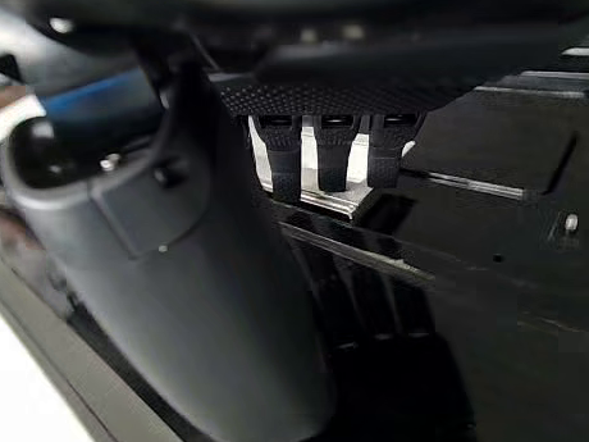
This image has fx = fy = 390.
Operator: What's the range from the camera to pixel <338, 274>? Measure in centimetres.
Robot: 13.3
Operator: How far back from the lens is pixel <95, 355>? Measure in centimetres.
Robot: 13.2
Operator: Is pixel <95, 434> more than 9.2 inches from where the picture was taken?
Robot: no
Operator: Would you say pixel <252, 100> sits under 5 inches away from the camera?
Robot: yes
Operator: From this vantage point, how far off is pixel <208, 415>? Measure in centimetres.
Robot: 6.7
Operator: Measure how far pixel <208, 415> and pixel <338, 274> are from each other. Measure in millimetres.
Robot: 74
